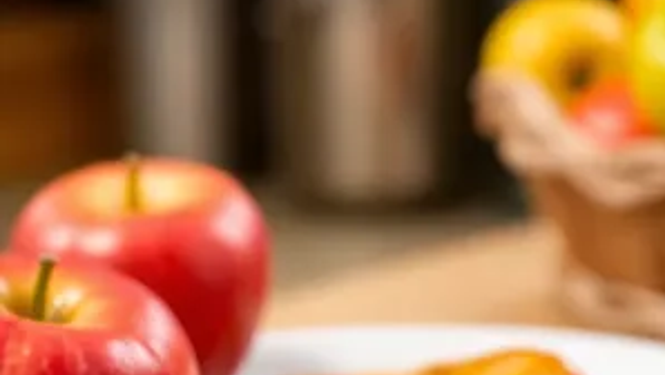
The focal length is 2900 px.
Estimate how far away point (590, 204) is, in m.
1.078
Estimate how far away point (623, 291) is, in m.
1.081
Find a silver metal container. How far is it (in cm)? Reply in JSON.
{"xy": [360, 3], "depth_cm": 162.9}
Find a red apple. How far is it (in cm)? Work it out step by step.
Position in the image: (166, 244)
Edge pixels: (54, 181), (262, 302)
Size in pixels = √((262 - 54)² + (302 - 181)²) = 241 px
Real size ≈ 7.5 cm
Depth = focal length · real size / size in pixels = 2900 · 7.5 / 241 = 90.2 cm
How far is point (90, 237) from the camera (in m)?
0.898
